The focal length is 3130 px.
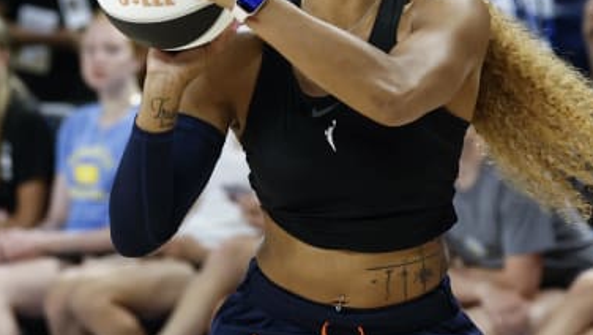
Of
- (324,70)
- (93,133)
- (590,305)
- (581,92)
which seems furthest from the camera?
(93,133)

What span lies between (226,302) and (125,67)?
211 inches

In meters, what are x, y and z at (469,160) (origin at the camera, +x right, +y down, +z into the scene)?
(0.53, -0.02, 9.68)

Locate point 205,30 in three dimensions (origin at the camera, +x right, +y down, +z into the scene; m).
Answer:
(-0.15, -0.23, 5.18)

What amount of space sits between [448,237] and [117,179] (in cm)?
459

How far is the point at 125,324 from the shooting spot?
33.0 feet

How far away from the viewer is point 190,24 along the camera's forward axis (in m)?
5.11

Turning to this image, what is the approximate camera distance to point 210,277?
32.5 ft

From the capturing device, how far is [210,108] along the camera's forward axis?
5.45m

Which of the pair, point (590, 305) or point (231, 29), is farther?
point (590, 305)

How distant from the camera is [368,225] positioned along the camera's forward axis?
5331 millimetres

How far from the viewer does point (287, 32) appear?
4739 mm

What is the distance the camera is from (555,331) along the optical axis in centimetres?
892

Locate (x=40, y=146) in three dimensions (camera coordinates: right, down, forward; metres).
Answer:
(-0.93, -0.08, 11.33)

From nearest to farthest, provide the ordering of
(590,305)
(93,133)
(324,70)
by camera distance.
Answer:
(324,70) < (590,305) < (93,133)

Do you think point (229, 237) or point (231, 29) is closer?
point (231, 29)

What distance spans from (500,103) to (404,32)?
48 cm

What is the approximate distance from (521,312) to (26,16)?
495cm

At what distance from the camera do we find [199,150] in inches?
213

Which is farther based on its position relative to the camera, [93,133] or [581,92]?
[93,133]

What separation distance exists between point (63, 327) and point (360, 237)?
197 inches

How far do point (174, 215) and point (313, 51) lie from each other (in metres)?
0.68

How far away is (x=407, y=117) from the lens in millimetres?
4972
